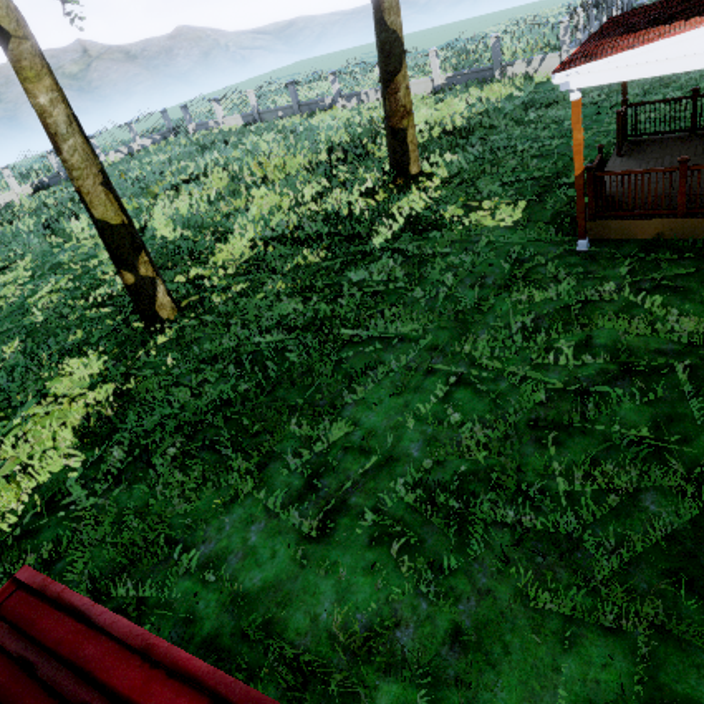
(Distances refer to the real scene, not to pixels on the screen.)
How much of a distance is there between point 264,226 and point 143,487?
931 centimetres

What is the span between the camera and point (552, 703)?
4192 mm

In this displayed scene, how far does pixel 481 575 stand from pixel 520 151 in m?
13.8

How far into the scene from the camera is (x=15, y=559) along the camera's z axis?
6.91 metres

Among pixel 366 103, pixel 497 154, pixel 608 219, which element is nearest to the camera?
pixel 608 219

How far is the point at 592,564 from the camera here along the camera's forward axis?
4.85 metres

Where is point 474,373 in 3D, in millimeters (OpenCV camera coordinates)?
(1742, 268, 7540)

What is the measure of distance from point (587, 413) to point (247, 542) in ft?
13.8

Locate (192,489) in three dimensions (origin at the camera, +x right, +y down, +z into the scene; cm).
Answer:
(-207, 175, 713)

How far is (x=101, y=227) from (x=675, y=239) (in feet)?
35.5

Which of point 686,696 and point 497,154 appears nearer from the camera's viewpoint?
point 686,696

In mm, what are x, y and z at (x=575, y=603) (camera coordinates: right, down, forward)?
(1920, 2129, 4712)

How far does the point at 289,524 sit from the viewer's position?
624 cm

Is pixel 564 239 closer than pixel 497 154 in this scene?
Yes

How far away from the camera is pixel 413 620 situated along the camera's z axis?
4.97 metres

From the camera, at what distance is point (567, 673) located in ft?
14.2

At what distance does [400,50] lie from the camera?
1344 cm

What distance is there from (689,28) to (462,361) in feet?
18.4

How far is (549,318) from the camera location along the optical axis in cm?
817

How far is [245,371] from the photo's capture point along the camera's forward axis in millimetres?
9092

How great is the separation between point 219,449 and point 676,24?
9326 mm

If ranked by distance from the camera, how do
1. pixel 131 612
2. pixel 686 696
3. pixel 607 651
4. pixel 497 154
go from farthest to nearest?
1. pixel 497 154
2. pixel 131 612
3. pixel 607 651
4. pixel 686 696

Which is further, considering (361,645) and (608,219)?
(608,219)
